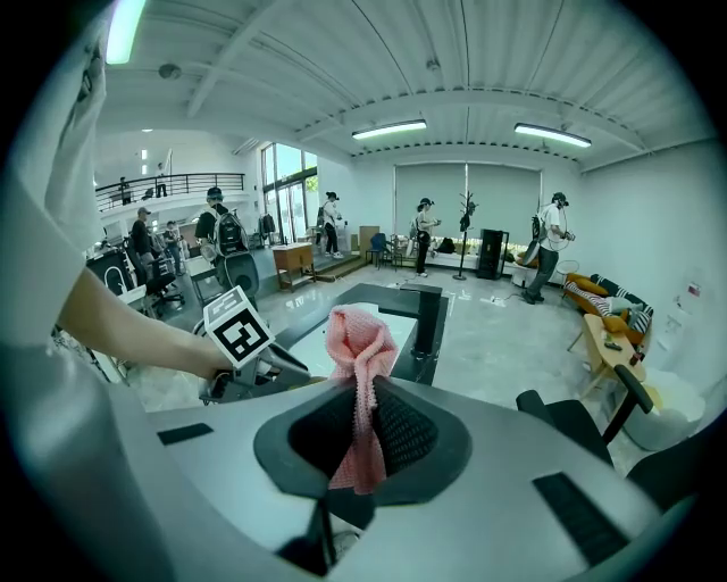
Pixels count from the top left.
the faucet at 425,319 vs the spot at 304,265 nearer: faucet at 425,319
